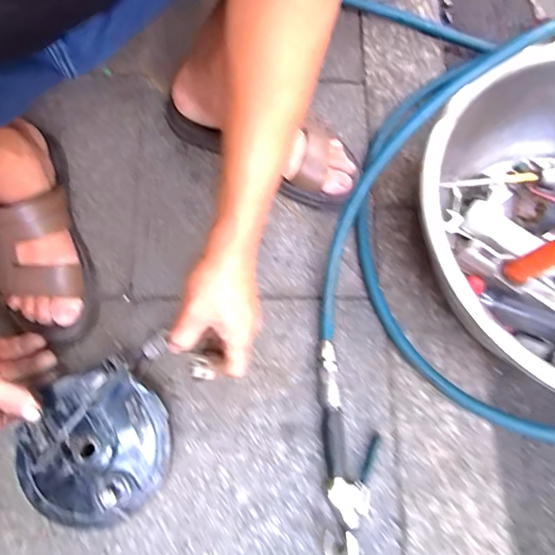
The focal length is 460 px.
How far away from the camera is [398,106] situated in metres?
0.636

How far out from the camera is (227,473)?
49.1 centimetres

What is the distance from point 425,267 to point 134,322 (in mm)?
362

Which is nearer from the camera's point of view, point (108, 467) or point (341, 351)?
point (108, 467)

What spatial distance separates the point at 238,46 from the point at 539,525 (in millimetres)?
552

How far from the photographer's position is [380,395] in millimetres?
524

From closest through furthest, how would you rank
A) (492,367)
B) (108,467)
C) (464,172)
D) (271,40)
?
(271,40) → (108,467) → (492,367) → (464,172)

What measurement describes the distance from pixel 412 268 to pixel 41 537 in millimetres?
509

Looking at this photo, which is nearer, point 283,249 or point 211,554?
point 211,554

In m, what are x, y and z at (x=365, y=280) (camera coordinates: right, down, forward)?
(0.108, 0.004, 0.563)

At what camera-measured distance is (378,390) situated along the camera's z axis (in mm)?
525

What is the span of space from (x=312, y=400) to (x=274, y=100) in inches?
12.81

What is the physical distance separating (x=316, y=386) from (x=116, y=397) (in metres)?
0.216

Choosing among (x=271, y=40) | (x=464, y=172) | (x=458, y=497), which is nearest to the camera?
(x=271, y=40)

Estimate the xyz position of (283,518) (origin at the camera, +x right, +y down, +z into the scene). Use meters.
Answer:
(0.006, 0.254, 0.479)

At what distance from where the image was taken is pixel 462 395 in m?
0.501

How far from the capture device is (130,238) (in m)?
0.565

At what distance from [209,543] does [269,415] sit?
14.2cm

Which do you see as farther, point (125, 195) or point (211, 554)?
point (125, 195)

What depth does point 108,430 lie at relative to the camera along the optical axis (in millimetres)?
446

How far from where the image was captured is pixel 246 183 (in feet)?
1.246

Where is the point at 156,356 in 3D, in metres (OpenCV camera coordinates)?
(-0.137, 0.089, 0.519)

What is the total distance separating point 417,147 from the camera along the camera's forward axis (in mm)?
626
